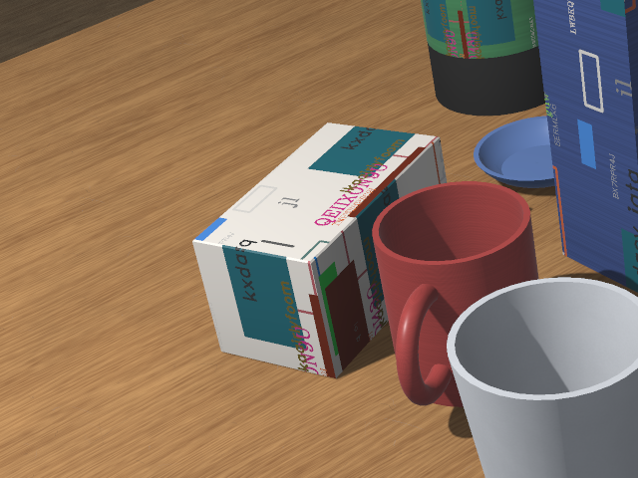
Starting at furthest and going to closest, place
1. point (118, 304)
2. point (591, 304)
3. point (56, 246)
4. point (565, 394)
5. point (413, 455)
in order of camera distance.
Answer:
point (56, 246), point (118, 304), point (413, 455), point (591, 304), point (565, 394)

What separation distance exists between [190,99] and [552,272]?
1.181 ft

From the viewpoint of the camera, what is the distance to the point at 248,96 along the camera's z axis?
1.032m

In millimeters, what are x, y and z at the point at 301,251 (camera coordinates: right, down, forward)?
(-8, 6, 706)

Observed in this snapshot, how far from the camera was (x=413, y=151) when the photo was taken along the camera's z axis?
0.771 metres

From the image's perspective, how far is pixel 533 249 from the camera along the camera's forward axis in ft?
2.238

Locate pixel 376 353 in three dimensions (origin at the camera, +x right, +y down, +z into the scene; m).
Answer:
(0.029, 0.057, 0.744)

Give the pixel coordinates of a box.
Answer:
[312, 248]

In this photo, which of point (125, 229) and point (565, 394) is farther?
point (125, 229)

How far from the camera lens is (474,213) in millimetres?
718

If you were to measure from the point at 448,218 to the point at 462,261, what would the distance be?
0.234 ft

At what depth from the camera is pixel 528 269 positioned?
26.63 inches

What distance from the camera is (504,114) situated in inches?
36.93

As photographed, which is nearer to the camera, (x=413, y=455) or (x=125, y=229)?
(x=413, y=455)

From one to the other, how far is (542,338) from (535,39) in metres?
0.371

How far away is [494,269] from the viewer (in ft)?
2.162

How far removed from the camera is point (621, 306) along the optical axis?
56.4cm

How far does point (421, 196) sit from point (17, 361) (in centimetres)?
24.1
